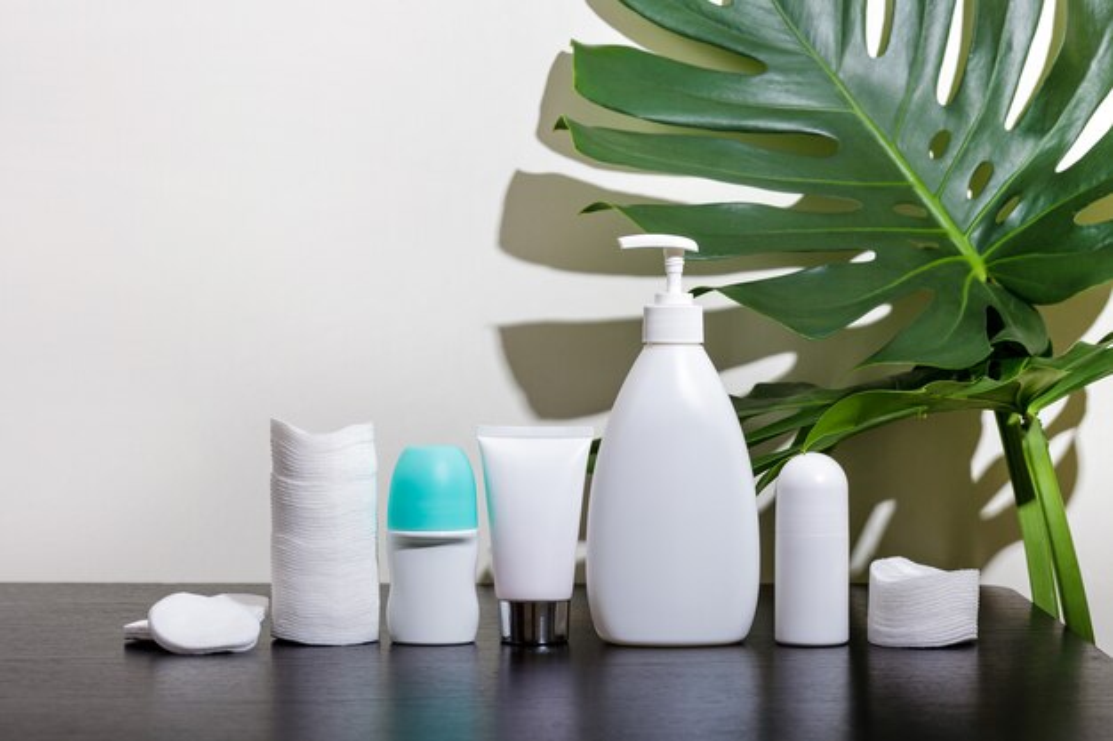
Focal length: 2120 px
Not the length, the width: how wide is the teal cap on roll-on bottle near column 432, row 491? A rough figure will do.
5 centimeters
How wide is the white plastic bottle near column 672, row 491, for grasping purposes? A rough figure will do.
8 centimeters
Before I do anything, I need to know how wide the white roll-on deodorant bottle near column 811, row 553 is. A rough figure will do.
4 centimeters
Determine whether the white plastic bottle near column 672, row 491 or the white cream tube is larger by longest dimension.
the white plastic bottle
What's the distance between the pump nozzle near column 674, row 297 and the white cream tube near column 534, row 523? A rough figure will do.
14 centimeters
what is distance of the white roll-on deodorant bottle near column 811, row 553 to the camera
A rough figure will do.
111 centimeters
